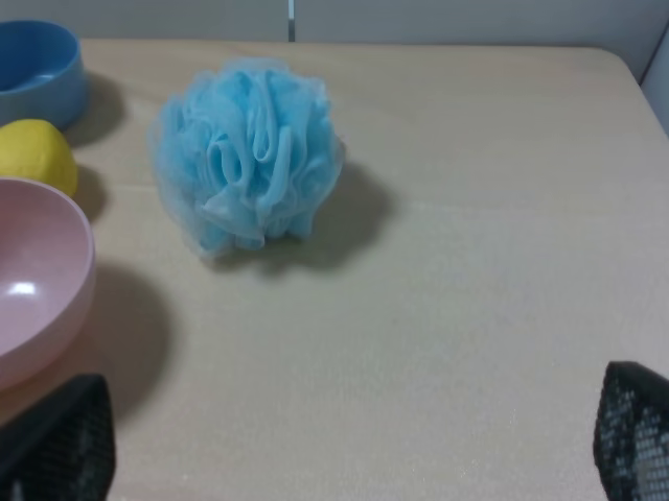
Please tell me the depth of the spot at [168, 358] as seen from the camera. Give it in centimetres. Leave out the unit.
42.7
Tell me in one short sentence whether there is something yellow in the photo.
Yes, there is a yellow object at the left.
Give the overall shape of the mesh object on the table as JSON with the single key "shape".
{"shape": "round"}
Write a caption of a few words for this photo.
Blue bath puff on a tabletop
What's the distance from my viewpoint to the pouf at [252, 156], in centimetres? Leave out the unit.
43.2
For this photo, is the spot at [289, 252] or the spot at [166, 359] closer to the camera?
spot at [166, 359]
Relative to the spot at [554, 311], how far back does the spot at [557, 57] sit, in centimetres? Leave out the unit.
21.8
